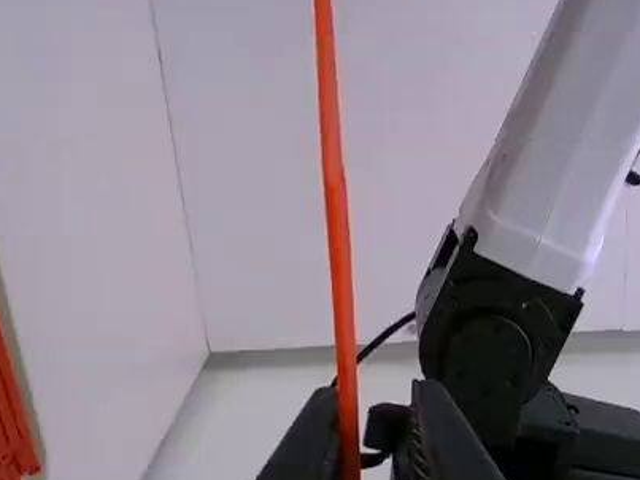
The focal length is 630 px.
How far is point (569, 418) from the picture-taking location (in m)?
0.285

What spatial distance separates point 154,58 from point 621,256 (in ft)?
2.221

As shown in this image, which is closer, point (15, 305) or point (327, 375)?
point (15, 305)

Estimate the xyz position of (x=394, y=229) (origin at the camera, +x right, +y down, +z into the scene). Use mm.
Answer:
(104, -15, 857)

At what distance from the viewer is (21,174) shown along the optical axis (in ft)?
1.677

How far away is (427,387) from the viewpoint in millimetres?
90

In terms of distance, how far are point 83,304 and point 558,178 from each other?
0.481 m

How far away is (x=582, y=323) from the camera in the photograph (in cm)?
87.7

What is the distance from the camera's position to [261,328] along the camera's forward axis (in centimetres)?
93.5

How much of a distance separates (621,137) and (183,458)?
0.680 m

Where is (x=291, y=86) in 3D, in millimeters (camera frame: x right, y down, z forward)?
(-36, -198, 800)

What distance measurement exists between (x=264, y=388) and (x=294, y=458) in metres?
0.843

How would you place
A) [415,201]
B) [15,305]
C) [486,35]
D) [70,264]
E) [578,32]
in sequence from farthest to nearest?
[415,201]
[486,35]
[70,264]
[15,305]
[578,32]

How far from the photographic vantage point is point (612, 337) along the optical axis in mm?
908

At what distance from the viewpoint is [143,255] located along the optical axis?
2.428ft

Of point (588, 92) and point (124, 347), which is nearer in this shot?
point (588, 92)

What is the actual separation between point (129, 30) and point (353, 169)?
0.321m

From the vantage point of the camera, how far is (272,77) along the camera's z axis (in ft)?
2.617

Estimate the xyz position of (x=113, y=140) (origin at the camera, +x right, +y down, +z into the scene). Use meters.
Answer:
(-0.216, -0.105, 0.669)

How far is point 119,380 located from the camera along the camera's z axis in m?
0.671

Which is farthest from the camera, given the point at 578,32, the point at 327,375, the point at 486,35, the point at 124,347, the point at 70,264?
the point at 327,375

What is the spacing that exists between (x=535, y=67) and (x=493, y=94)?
0.545m

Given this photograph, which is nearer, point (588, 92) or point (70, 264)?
point (588, 92)
